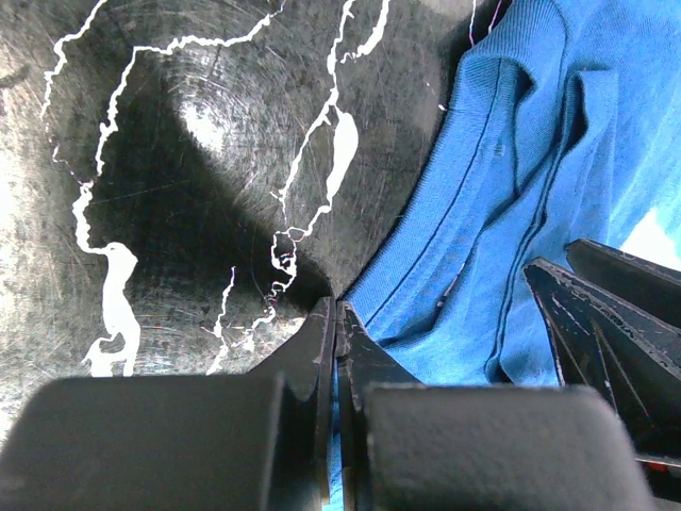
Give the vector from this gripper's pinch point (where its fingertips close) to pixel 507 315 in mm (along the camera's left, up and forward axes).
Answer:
(-81, -8, 48)

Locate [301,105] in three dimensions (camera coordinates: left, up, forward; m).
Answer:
(0.011, 0.043, 0.115)

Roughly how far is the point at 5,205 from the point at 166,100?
43 mm

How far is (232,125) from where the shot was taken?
0.108 m

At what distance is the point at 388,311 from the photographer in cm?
16.3

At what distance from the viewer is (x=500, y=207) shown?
0.170 meters

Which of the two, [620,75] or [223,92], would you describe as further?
[620,75]

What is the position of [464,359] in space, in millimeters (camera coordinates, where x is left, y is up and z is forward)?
(-57, -47, 194)

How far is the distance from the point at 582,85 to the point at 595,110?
0.013 meters

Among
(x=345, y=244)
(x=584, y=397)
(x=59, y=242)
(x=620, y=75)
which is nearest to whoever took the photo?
(x=584, y=397)

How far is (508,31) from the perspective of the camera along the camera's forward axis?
0.413ft

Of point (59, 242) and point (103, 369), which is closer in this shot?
point (59, 242)

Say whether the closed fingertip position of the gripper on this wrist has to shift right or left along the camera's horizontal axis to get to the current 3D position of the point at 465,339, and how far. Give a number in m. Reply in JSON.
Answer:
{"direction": "right", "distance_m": 0.057}

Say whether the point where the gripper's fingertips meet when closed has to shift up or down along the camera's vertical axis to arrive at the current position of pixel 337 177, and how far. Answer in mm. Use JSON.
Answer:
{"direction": "up", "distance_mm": 45}

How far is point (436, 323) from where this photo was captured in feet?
0.555

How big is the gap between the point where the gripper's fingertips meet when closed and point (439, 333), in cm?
4.8

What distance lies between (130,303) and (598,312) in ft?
0.528

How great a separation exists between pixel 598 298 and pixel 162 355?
0.158 metres

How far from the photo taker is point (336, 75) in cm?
11.6

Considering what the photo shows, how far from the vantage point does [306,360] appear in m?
0.092

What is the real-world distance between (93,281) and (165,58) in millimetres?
59

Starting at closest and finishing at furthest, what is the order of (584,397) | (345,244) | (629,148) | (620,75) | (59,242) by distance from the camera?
(584,397) → (59,242) → (345,244) → (620,75) → (629,148)

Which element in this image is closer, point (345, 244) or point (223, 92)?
point (223, 92)

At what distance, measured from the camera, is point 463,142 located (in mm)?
146

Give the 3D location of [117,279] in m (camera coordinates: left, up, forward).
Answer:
(0.060, -0.005, 0.110)

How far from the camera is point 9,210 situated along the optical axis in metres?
0.092

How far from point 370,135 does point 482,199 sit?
0.192ft
